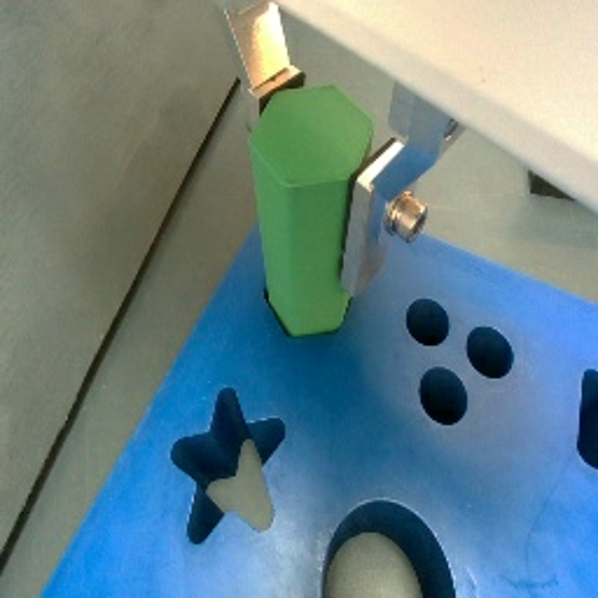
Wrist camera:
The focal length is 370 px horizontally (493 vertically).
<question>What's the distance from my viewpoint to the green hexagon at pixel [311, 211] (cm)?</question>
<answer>~12.0 centimeters</answer>
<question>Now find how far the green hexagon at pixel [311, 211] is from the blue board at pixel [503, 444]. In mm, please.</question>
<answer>~99 millimeters</answer>
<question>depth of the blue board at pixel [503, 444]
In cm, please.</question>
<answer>~13.8 centimeters</answer>
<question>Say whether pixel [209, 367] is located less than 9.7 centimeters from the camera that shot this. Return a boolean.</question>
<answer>false</answer>
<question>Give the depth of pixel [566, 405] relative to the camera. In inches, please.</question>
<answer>~5.6 inches</answer>
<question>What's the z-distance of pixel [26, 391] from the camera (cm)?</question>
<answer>~19.5 centimeters</answer>
